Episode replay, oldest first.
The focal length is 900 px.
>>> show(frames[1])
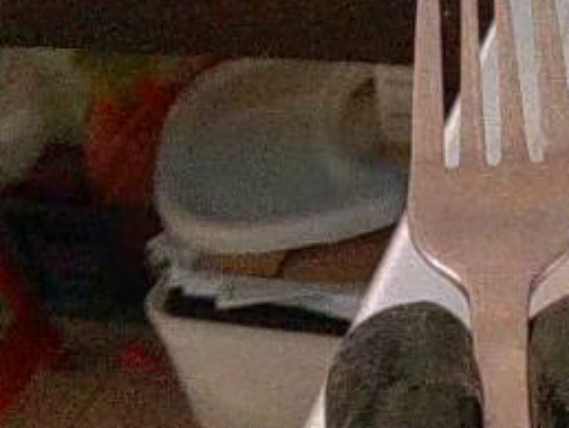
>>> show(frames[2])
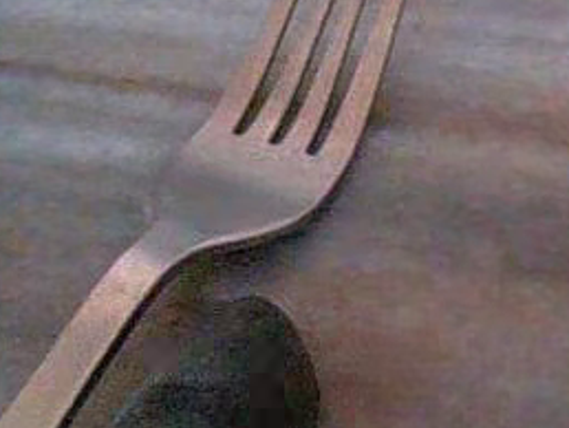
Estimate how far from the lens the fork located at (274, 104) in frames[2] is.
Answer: 0.133 m.
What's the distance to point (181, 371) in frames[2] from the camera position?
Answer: 0.087 m.
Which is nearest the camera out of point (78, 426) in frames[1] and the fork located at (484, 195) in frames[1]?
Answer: The fork located at (484, 195) in frames[1].
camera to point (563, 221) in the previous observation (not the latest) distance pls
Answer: 0.116 m.
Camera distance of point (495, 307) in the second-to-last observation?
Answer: 0.106 m.
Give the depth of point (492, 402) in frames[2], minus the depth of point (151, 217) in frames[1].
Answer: -1.097 m.
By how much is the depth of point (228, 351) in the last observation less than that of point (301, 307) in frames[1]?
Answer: 0.859 m.
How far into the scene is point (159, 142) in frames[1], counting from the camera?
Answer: 1.180 m.
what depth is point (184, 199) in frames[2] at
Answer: 0.121 m.
